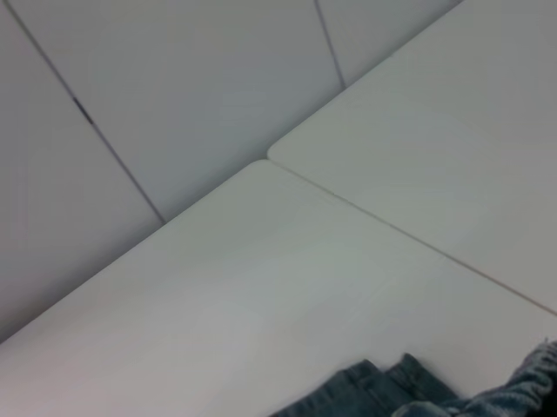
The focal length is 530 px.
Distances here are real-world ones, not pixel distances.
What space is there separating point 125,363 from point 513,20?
79.6 centimetres

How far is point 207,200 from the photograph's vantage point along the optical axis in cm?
82.7

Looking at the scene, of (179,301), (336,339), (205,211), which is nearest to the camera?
(336,339)

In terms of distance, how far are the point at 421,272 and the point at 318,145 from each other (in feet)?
1.039

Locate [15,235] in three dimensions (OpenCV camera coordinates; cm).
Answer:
(-36.1, 3.4, 71.5)

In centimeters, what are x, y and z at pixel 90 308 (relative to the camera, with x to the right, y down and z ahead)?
(-26.7, 13.6, 73.3)

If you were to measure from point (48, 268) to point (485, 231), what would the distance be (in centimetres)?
58.9

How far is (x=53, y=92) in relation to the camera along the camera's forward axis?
0.666 m

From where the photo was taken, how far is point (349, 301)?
0.580 metres

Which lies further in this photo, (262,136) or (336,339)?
(262,136)

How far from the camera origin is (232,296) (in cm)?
65.1

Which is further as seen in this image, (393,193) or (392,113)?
(392,113)

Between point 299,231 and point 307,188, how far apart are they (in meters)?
0.088

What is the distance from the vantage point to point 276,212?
0.742 metres

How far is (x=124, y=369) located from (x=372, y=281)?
12.16 inches

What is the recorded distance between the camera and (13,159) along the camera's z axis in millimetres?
672

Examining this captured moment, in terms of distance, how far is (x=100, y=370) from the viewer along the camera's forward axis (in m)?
0.641

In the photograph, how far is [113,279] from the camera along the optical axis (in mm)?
763

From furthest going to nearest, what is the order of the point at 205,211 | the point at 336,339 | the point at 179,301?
the point at 205,211 > the point at 179,301 > the point at 336,339

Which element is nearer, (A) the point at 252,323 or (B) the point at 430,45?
(A) the point at 252,323

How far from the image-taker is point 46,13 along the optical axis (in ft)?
2.049

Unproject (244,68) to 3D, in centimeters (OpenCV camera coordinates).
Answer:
(-6.0, -21.7, 80.3)

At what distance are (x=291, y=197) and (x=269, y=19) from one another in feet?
0.895
